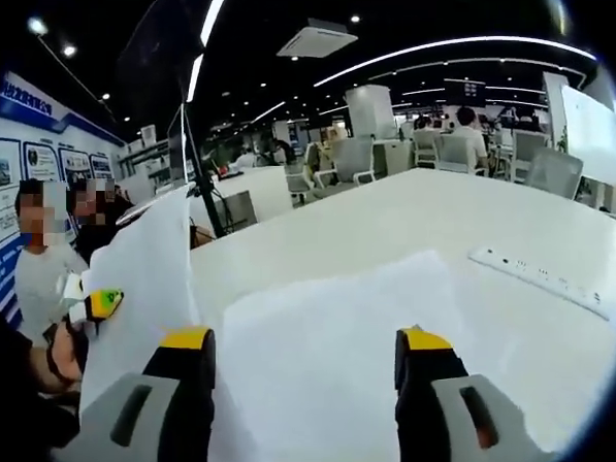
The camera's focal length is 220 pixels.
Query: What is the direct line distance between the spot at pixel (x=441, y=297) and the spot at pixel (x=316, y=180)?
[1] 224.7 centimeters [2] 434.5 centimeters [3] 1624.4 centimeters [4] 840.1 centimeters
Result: 1
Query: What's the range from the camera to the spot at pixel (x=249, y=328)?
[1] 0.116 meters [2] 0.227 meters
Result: 2
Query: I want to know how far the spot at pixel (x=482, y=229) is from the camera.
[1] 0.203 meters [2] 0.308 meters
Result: 2
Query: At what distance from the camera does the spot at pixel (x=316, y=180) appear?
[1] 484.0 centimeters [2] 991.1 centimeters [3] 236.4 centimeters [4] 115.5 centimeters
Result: 3
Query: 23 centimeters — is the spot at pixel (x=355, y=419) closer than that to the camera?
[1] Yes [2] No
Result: 1
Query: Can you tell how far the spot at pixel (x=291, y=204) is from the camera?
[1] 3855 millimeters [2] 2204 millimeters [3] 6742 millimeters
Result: 2
